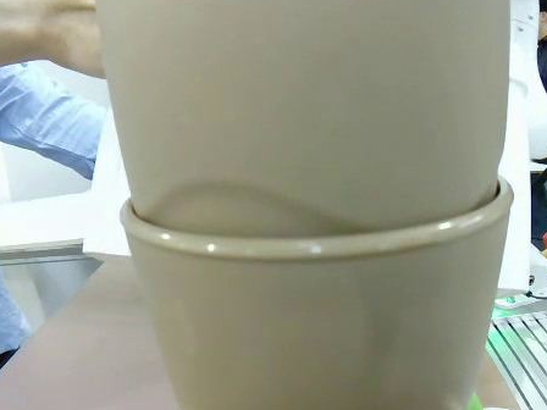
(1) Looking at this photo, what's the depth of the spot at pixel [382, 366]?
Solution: Around 6.6 centimeters.
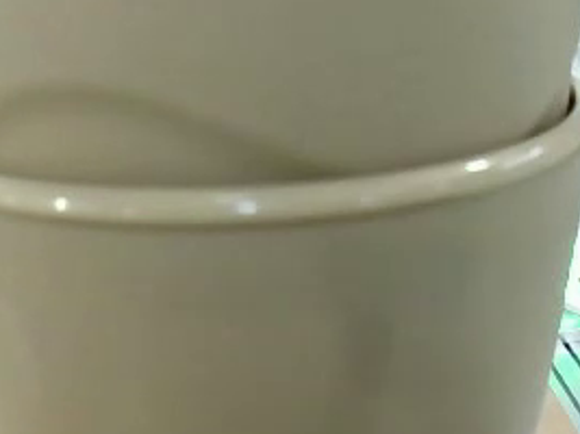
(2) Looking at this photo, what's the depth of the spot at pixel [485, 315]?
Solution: Around 6.9 centimeters.
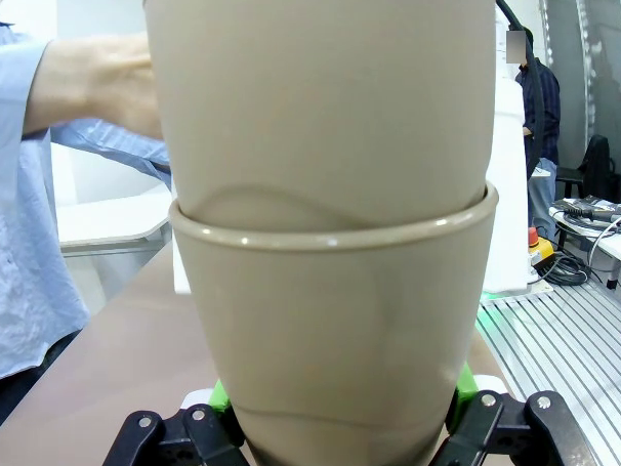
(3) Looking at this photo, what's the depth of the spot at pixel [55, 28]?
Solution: Around 139.8 centimeters.
